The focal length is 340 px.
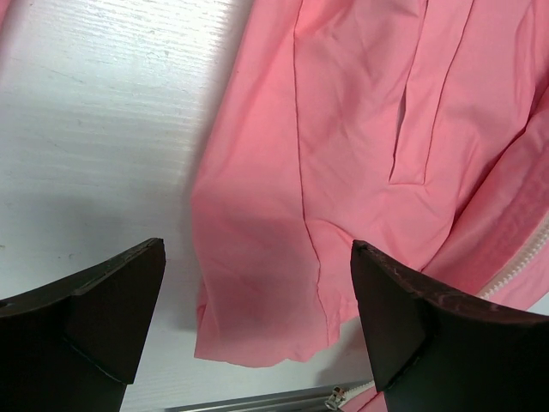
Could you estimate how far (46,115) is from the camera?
168 millimetres

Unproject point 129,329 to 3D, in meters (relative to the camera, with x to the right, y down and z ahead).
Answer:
(-0.047, 0.041, 0.114)

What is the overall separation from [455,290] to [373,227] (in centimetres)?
12.3

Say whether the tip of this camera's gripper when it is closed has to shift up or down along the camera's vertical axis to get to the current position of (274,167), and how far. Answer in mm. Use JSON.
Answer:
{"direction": "up", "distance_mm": 40}

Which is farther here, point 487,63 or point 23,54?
point 487,63

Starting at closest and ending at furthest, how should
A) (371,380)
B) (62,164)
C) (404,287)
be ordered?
1. (404,287)
2. (62,164)
3. (371,380)

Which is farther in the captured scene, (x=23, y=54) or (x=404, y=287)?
(x=23, y=54)

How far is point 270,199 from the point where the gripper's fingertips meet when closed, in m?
0.05

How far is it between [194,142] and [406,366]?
0.16m

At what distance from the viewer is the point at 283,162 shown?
0.633 feet

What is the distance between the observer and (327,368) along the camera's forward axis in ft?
0.99

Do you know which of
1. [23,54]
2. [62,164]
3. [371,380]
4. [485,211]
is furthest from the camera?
[371,380]

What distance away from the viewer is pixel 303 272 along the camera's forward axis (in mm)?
200

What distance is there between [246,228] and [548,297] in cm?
38.2

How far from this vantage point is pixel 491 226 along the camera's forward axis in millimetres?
232

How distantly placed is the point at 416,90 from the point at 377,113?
0.03 meters

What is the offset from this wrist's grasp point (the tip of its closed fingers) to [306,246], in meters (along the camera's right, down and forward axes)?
(0.028, 0.005, 0.051)

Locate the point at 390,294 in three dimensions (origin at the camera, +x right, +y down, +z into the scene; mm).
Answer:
(36, 25, 99)

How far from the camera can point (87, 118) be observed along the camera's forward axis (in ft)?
0.57

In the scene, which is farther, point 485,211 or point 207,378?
point 207,378

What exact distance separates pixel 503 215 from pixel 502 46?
0.349 feet

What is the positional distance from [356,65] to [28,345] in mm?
174

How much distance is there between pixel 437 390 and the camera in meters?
0.07

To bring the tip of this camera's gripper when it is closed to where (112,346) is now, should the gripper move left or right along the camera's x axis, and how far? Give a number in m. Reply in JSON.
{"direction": "left", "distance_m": 0.042}

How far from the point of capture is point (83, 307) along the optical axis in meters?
0.09

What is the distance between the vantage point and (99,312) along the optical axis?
3.69 inches

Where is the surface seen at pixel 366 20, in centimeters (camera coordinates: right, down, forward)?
(4.9, -9.4, 16.6)
